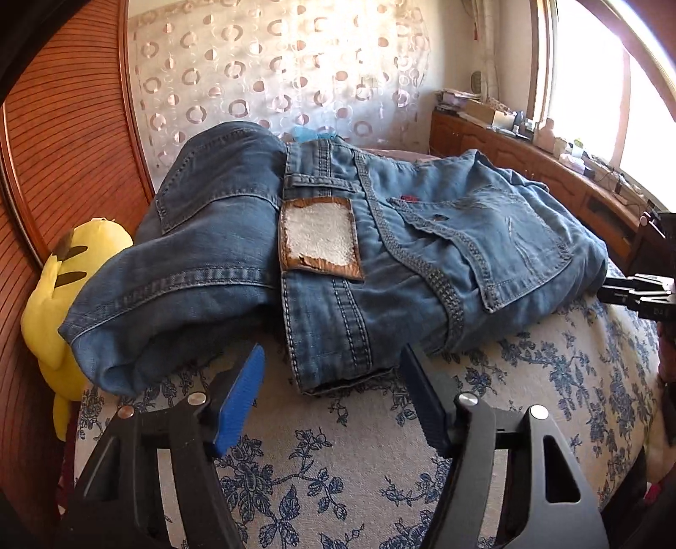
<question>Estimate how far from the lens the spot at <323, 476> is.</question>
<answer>0.099 m</answer>
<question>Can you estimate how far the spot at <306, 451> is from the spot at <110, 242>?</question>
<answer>0.515 m</answer>
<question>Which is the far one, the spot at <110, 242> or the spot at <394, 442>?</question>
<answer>the spot at <110, 242></answer>
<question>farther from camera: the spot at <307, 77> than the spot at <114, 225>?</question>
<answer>yes</answer>
